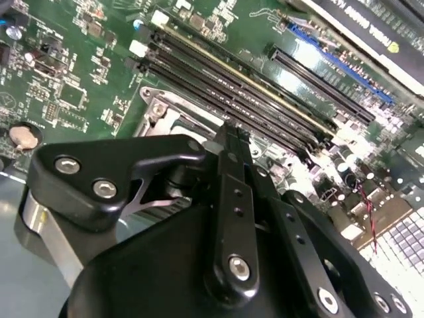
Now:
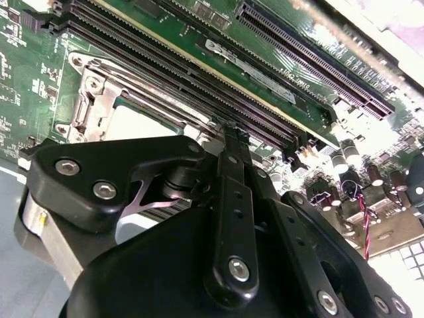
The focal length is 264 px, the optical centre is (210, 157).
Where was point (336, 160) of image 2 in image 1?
[338, 161]
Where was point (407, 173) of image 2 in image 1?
[389, 168]
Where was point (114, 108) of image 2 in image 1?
[171, 129]
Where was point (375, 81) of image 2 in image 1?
[359, 100]
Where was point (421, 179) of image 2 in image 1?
[400, 172]
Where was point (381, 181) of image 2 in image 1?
[372, 174]
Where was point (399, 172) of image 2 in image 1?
[383, 168]
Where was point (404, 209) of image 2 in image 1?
[392, 196]
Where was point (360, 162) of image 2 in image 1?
[354, 162]
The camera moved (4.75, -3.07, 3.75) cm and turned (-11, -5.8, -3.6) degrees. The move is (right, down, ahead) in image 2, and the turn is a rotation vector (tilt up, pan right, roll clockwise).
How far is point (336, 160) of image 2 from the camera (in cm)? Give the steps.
Match in image 1: (338, 161)
Lens distortion: small
Corrected for the turn = (338, 161) rotated by (11, 5.8, 3.6) degrees = (376, 118)
Parallax in y = 118 - 160 = -42 px
Pixels from centre = 118 - 157 = -39 px
Depth = (focal length · move down - pixels from centre · move ahead) / parallax = (264 · (-3.07) - (-39) · 3.75) / (-42) = (-810.48 - (-146.25)) / (-42) = -664.23 / (-42) = 15.8 cm
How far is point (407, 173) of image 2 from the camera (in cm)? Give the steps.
Match in image 1: (389, 168)
Lens distortion: small
Corrected for the turn = (389, 168) rotated by (11, 5.8, 3.6) degrees = (433, 129)
Parallax in y = 129 - 173 = -44 px
Pixels from centre = 129 - 157 = -28 px
Depth = (focal length · move down - pixels from centre · move ahead) / parallax = (264 · (-3.07) - (-28) · 3.75) / (-44) = (-810.48 - (-105)) / (-44) = -705.48 / (-44) = 16.0 cm
